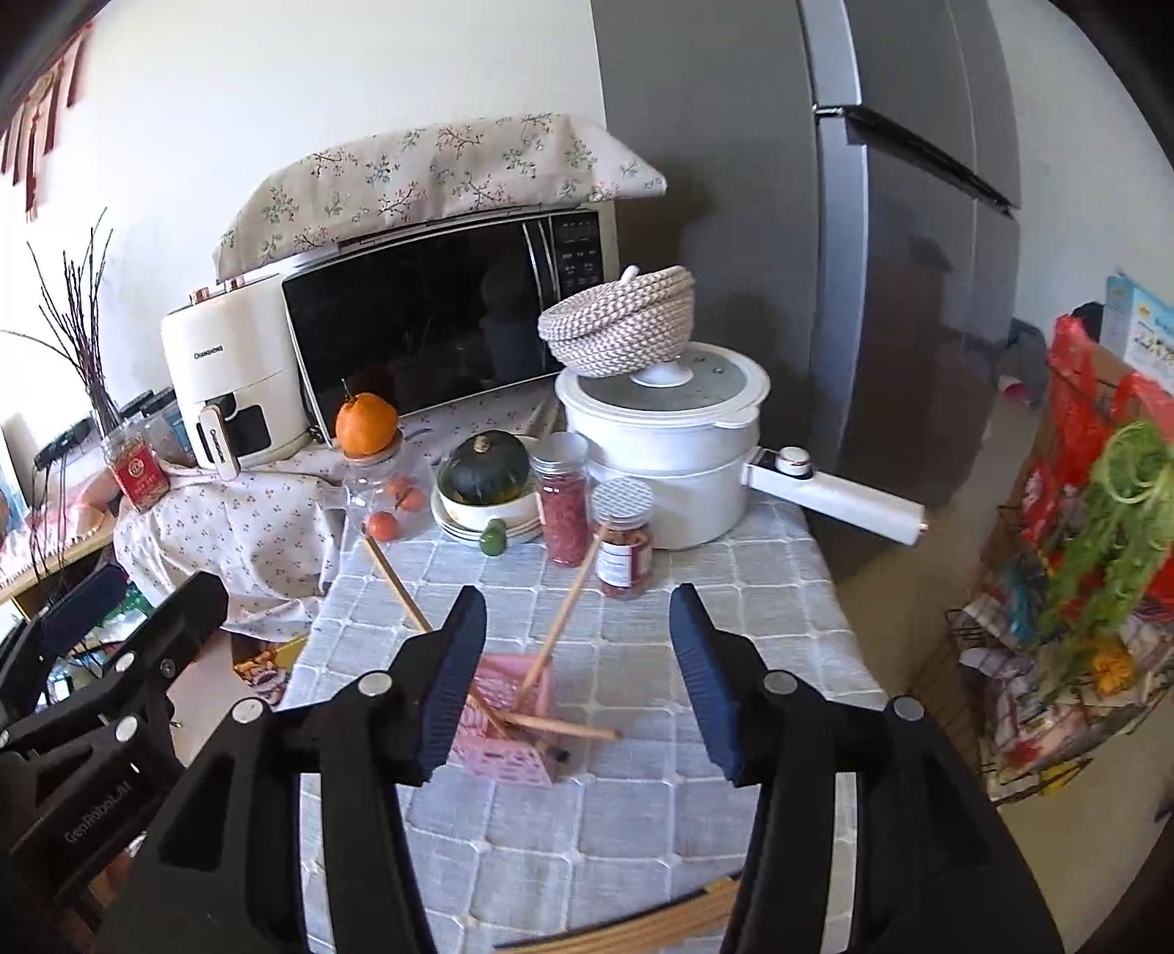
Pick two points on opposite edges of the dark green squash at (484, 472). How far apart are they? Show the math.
Actual size ≈ 9.1 cm
Edge pixels: (484, 431), (484, 505)
Size in pixels = 505 - 431 = 74 px
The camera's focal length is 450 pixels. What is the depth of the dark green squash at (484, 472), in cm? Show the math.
Depth = focal length · actual size / size in pixels = 450 · 9.1 / 74 = 55.3 cm
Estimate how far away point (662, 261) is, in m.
0.771
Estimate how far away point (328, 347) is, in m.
0.518
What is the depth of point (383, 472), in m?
0.544
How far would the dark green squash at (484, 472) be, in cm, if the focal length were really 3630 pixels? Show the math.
Depth = focal length · actual size / size in pixels = 3630 · 9.1 / 74 = 446.4 cm
